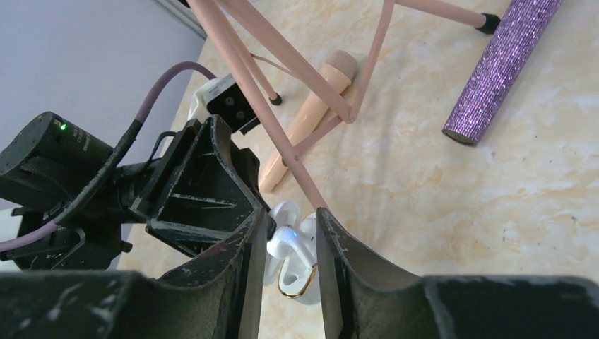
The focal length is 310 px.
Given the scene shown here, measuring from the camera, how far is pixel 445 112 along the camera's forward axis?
0.347 m

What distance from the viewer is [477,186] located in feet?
0.982

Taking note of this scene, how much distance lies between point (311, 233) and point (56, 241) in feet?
0.761

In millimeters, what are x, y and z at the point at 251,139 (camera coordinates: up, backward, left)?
(59, -556, 87)

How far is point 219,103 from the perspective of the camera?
0.274 metres

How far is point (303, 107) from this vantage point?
0.445 meters

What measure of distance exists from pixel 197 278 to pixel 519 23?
366 millimetres

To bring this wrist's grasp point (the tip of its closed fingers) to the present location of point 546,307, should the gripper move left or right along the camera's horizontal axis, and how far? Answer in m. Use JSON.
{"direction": "right", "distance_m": 0.030}

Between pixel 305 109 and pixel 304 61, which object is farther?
pixel 305 109

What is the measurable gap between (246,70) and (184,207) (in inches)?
4.53

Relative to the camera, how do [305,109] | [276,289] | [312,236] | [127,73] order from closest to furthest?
[312,236] → [276,289] → [305,109] → [127,73]

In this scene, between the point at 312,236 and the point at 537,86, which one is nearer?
the point at 312,236

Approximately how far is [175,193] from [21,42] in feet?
2.274

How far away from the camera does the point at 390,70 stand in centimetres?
41.8

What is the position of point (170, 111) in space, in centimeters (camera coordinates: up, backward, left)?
(16.8, -84.3, 35.8)

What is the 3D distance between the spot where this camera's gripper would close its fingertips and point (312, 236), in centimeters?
3.5

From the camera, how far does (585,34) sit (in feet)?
0.945

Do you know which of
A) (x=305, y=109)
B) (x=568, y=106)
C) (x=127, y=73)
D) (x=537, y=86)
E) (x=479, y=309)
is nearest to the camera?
(x=479, y=309)

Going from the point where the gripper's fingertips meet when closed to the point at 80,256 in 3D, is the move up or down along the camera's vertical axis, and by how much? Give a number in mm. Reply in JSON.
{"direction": "down", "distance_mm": 53}

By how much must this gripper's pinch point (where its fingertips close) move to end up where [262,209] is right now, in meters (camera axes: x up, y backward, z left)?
(0.003, 0.009, 0.013)

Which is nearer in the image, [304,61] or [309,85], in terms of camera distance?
[304,61]

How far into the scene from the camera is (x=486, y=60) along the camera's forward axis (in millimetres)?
300

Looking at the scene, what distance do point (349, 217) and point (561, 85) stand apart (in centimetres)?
24.9

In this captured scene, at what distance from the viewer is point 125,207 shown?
0.838ft

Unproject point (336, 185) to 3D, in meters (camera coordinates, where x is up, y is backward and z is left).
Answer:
(-0.018, -0.405, -0.049)

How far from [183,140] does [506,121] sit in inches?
12.07

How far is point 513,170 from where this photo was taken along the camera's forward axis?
0.285 metres
